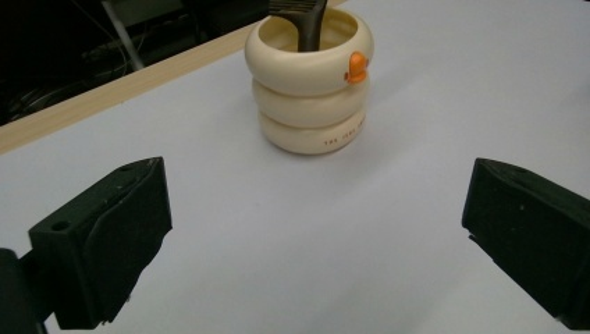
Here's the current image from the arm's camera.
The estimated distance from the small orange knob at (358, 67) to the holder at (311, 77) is 3 cm.
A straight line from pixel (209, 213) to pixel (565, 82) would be 39 cm long.
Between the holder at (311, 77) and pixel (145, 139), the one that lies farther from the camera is pixel (145, 139).
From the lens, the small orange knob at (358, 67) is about 21 cm away.
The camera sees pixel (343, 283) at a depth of 20 cm.
